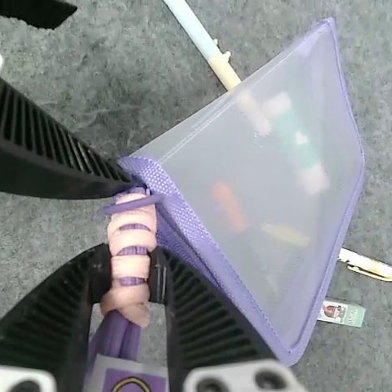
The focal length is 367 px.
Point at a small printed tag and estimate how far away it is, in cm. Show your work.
Location: (341, 313)
Edge pixels: (339, 324), (343, 303)
Size in pixels = √((343 − 339)² + (324 − 303)²) = 21 px
True size ≈ 1.6 cm
Depth = focal length × true size / size in pixels = 367 × 1.6 / 21 = 28.0 cm
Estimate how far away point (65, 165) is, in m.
0.107
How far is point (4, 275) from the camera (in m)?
0.256
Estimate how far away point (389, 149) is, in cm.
31.3
